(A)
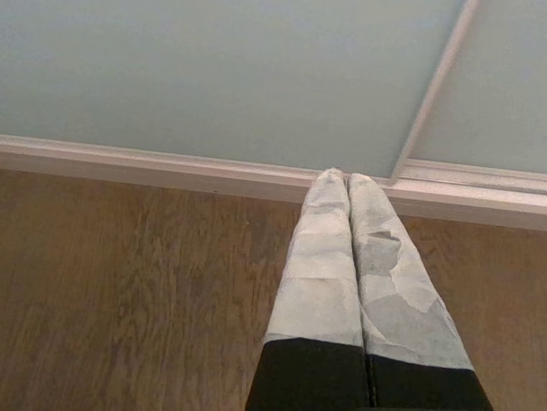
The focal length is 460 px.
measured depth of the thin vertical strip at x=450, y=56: 484 mm
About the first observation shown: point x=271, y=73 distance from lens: 548 mm
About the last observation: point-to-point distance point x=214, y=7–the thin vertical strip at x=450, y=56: 253 mm
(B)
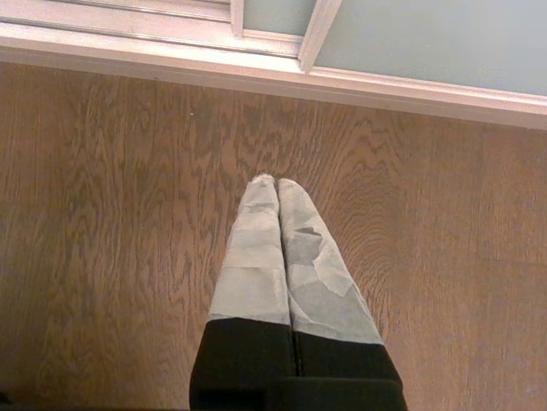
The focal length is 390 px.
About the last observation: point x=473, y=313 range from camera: 671 mm
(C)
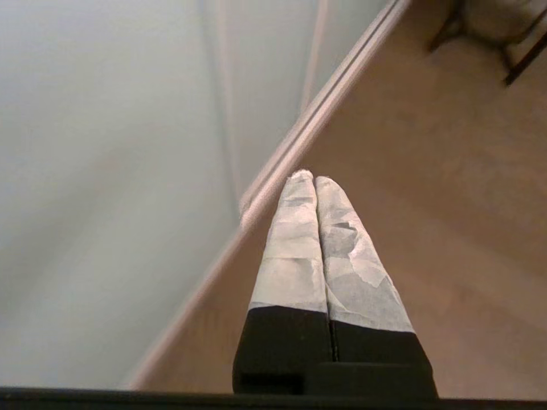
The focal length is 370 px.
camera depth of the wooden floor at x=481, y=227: 1156 mm
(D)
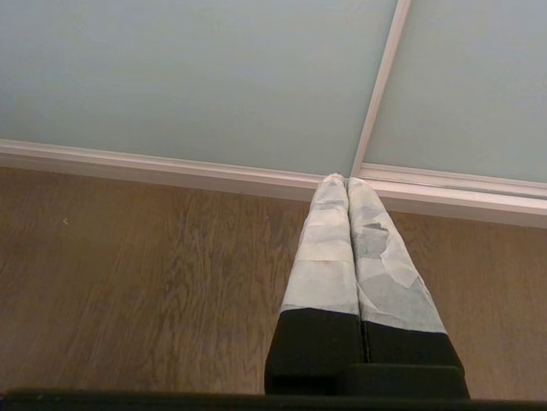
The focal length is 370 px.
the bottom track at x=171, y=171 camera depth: 782 mm
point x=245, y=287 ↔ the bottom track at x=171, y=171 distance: 284 mm
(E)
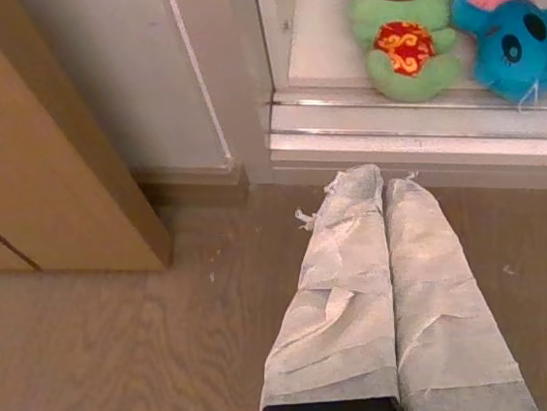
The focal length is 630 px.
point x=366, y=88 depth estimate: 789 mm
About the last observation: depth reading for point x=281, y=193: 821 mm
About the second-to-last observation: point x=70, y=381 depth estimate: 655 mm
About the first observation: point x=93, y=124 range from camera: 707 mm
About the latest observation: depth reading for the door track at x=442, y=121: 757 mm
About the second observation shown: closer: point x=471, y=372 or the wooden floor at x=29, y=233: the wooden floor at x=29, y=233
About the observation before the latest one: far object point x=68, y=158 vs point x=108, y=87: point x=68, y=158
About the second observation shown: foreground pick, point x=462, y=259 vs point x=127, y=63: point x=127, y=63
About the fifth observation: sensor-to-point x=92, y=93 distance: 636 mm
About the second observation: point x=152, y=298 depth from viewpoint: 588 mm
